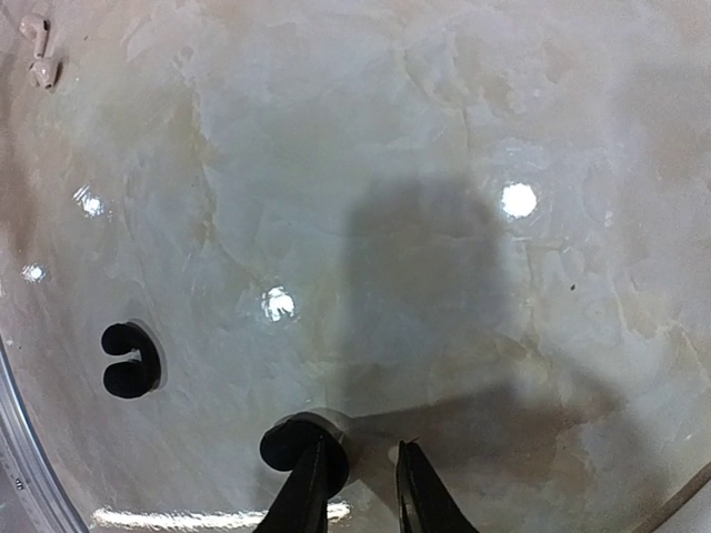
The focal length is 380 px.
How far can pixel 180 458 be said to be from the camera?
122mm

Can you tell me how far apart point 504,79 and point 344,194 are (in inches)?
1.99

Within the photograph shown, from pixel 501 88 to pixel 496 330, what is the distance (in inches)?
2.34

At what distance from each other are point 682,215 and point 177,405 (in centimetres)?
16.6

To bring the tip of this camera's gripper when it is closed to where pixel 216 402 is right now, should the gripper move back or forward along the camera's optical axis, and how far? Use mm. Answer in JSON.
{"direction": "forward", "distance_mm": 20}

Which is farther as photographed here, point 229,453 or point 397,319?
point 229,453

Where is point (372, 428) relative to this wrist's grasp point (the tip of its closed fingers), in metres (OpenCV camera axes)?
(0.003, -0.008, 0.005)

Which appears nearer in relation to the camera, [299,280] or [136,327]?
[299,280]

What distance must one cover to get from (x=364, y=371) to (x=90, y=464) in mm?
169

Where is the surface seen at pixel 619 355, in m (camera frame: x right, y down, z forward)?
(0.066, 0.023, 0.078)

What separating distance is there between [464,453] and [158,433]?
0.113 metres

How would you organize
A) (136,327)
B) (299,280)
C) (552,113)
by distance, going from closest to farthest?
(552,113) → (299,280) → (136,327)

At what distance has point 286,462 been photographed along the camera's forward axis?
10.2 centimetres

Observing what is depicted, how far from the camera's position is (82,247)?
0.424ft

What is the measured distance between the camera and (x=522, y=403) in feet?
0.281

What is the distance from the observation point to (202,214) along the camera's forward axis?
109 millimetres

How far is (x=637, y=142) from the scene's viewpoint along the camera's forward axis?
0.238 feet

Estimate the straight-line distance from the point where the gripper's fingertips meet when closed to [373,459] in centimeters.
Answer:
0.7

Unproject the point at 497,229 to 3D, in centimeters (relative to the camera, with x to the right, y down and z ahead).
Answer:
(3.3, -0.8, 8.5)

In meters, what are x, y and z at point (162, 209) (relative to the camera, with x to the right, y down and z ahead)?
(-0.064, -0.018, 0.114)

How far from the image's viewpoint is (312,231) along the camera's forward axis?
0.323 ft

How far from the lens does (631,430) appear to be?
77mm

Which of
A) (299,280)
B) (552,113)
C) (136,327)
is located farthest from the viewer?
(136,327)

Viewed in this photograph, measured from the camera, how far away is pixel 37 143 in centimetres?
14.0

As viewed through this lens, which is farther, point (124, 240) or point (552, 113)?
point (124, 240)

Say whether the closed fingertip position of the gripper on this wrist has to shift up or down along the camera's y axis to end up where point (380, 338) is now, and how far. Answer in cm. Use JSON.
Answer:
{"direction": "up", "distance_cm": 3.4}
